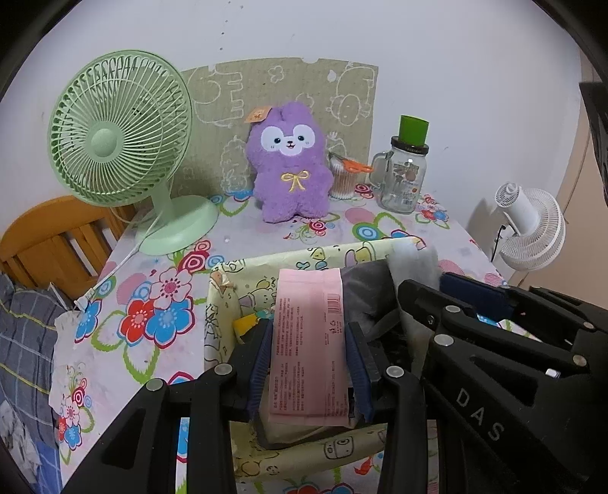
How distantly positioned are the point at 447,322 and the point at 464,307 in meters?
0.02

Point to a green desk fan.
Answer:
[121,129]

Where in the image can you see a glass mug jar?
[405,179]

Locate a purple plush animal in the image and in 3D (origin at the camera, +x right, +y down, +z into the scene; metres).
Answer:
(291,163), at (-0.024, -0.163, 0.348)

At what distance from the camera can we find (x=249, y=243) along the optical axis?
356 mm

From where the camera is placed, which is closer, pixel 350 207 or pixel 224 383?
pixel 224 383

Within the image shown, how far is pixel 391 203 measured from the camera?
1.358 ft

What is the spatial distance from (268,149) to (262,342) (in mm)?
337

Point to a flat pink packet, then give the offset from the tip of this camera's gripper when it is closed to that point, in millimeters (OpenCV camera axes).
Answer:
(308,342), offset (1, 5, -14)

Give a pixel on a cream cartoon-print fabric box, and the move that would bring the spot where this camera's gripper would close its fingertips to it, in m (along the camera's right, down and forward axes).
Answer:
(266, 262), offset (-0.032, -0.037, 0.057)

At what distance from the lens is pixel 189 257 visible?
0.33 m

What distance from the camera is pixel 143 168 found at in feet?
0.70

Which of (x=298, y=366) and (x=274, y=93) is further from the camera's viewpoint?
(x=274, y=93)

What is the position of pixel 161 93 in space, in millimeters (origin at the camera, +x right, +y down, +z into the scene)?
(-160, -190, 166)

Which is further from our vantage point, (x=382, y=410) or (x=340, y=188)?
(x=340, y=188)

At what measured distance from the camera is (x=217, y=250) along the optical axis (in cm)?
34.3

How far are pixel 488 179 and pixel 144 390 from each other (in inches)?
34.56

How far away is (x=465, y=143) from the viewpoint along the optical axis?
0.46m

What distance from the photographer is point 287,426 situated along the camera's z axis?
152 millimetres

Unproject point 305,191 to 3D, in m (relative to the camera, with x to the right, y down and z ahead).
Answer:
(-0.002, -0.120, 0.366)

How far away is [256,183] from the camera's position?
14.56 inches

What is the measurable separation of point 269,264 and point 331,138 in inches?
14.63
